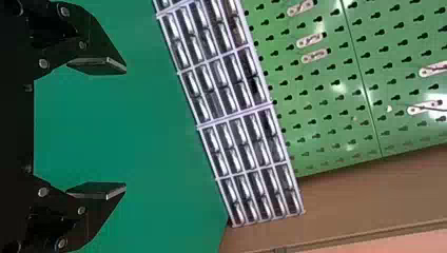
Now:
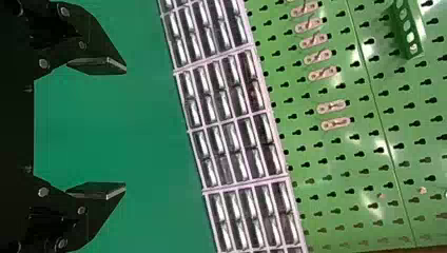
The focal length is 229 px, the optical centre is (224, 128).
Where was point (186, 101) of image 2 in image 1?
[172, 44]
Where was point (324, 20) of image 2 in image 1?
out of view
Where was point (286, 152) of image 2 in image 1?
[270, 87]
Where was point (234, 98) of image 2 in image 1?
[218, 36]
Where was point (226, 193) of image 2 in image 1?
[218, 125]
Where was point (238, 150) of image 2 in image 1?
[226, 85]
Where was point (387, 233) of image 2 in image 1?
[359, 149]
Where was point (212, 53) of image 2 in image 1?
out of view
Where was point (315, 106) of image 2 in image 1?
[295, 41]
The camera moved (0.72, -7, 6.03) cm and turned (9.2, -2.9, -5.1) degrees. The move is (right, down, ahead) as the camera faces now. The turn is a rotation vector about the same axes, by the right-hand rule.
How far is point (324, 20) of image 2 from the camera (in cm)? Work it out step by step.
Same point in image 1: out of view, so can't triangulate
Depth by eye: about 65.9 cm
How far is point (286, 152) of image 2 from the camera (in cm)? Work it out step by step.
Same point in image 1: (270, 87)
Lens distortion: small
Without the rotation = (270, 87) rotated by (-9.2, 2.9, 5.1) degrees = (283, 129)
Shift in y = 129 - 152 = -23 px
Pixels from centre = 129 - 128 = 1 px
Depth = (focal length * move down - pixels from centre * move ahead) / shift = (229 * (-7) - 1 * 6.03) / (-23) = (-1603 - 6.03) / (-23) = -1609.03 / (-23) = 70.0 cm
